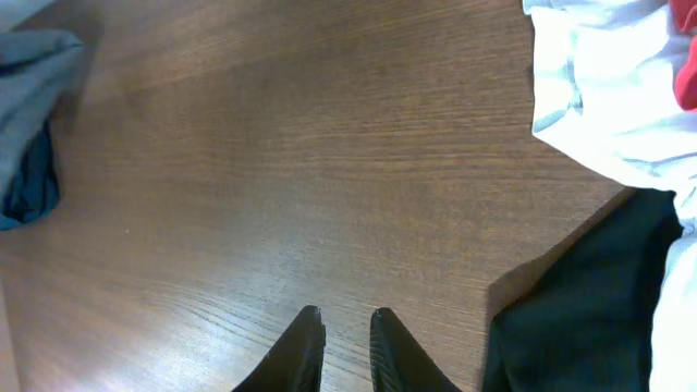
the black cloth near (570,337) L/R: right
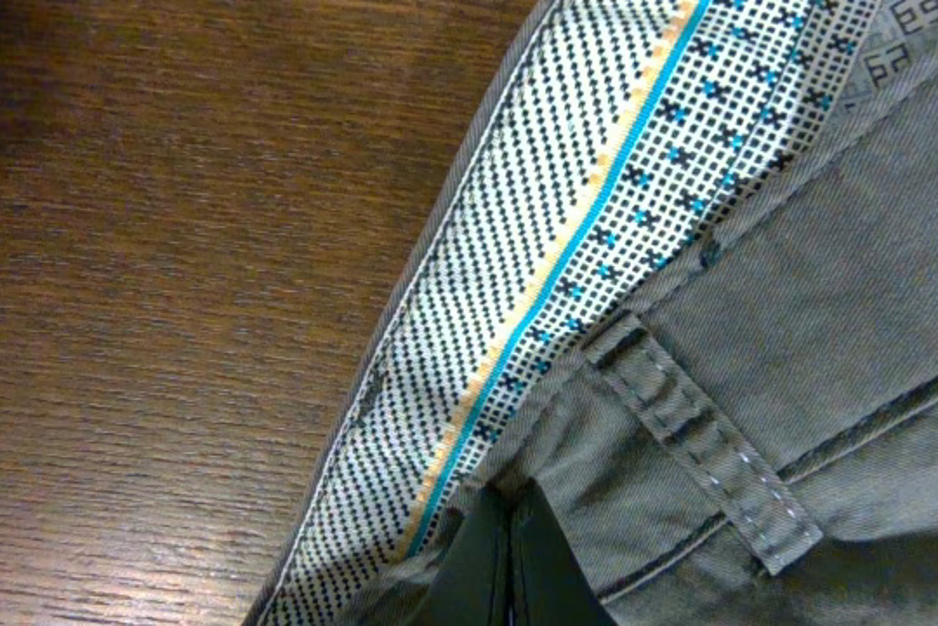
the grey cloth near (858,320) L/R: right
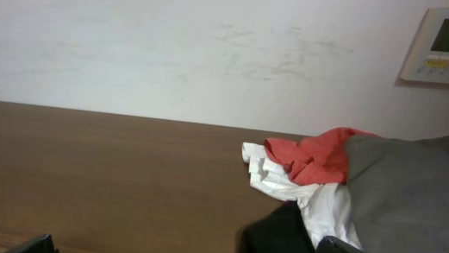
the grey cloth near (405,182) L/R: right
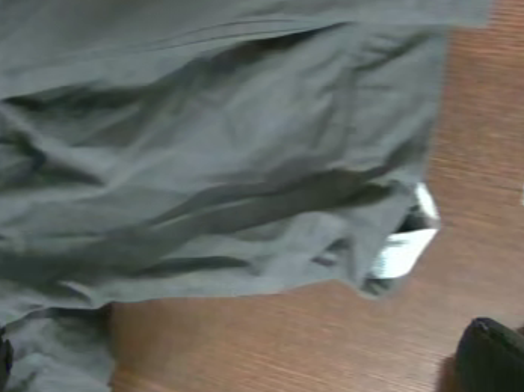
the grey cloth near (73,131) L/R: left
